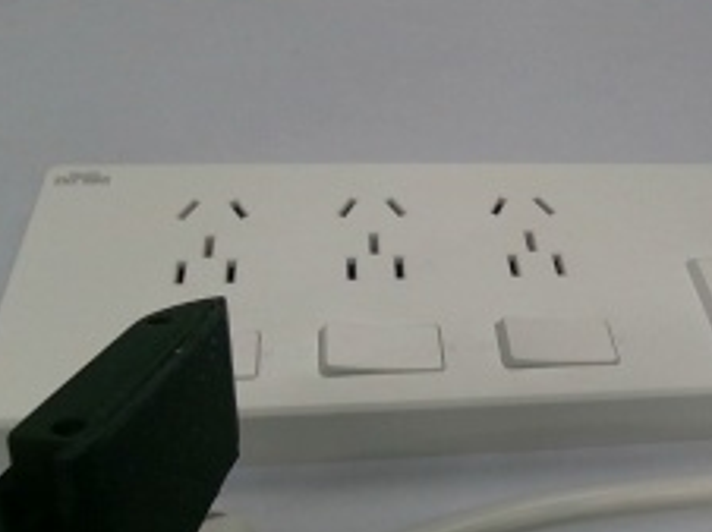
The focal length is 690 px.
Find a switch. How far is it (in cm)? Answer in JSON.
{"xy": [543, 341], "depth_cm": 17.2}
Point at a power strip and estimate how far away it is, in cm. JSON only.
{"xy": [486, 306], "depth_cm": 18.0}
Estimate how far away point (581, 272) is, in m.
0.190
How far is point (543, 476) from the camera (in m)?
0.180
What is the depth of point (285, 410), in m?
0.158
